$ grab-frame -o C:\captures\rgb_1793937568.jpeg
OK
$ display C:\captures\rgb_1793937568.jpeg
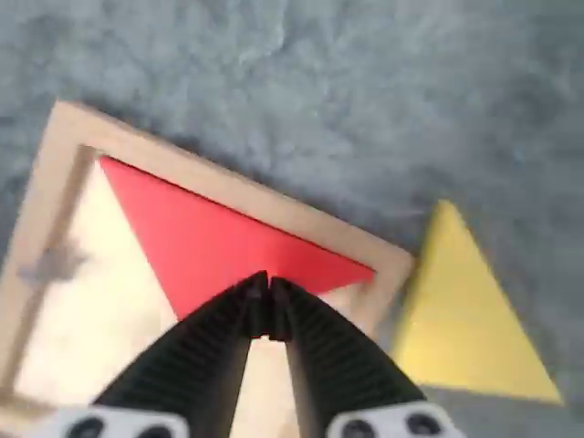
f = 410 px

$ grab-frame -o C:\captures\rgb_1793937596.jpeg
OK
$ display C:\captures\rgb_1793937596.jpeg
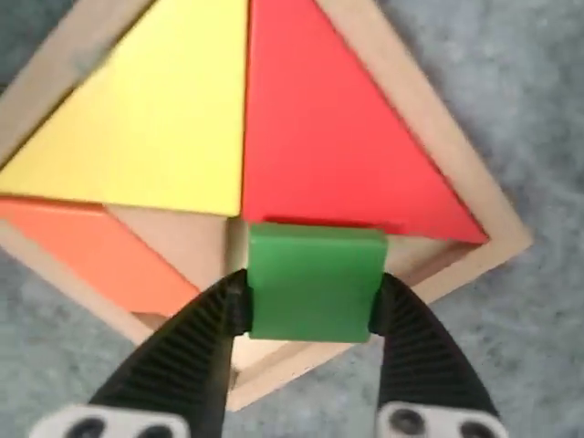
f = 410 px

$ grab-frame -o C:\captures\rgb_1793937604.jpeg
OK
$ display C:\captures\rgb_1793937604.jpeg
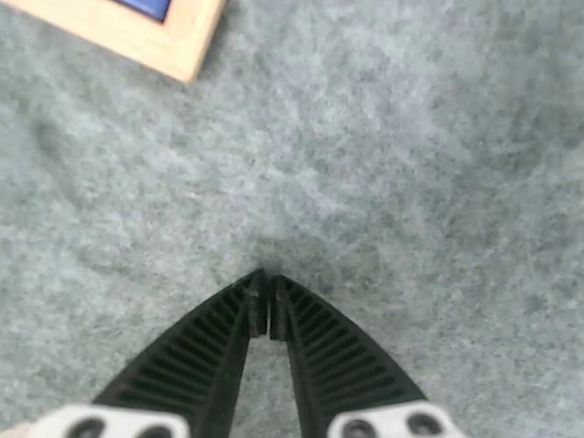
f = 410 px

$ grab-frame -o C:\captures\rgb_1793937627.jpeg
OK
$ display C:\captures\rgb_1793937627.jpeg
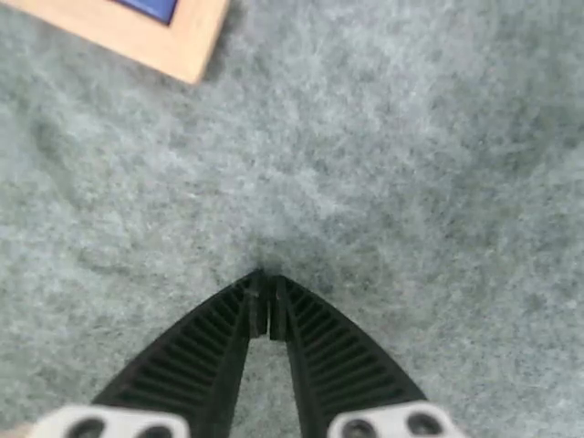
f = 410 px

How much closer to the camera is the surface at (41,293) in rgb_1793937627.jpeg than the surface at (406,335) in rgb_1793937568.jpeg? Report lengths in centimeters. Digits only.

3.2

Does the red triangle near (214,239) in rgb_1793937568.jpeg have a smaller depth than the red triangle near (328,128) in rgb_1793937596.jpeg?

No.

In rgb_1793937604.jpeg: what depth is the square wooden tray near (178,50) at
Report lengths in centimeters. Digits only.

9.1

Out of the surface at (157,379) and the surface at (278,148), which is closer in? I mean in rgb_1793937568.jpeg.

surface at (157,379)

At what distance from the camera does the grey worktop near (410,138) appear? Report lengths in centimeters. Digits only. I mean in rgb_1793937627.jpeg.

11.0

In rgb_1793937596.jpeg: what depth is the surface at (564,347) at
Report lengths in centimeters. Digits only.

14.6

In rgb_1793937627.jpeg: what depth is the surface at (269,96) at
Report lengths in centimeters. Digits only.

10.4

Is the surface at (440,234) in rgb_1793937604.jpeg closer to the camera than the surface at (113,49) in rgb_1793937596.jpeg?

No.

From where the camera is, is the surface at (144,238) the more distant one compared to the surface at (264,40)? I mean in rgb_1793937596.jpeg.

Yes.

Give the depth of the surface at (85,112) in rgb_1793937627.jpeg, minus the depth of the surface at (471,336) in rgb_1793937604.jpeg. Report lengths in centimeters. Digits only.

-2.7

